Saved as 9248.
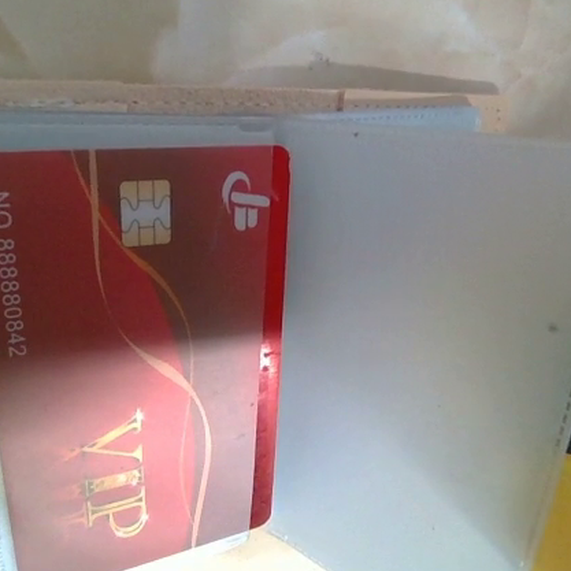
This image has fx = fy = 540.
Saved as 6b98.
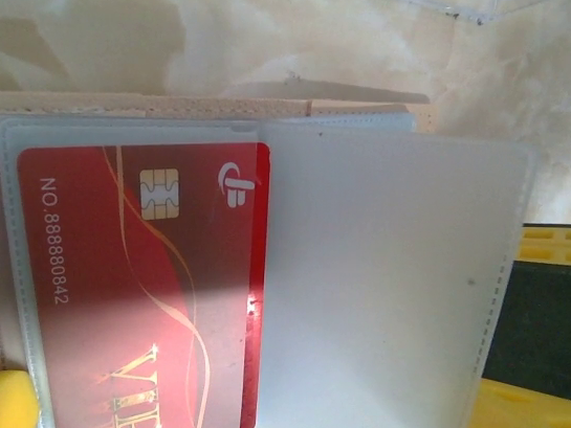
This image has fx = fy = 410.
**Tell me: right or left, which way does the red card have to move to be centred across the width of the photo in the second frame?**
Right

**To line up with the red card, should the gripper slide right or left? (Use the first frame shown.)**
Left

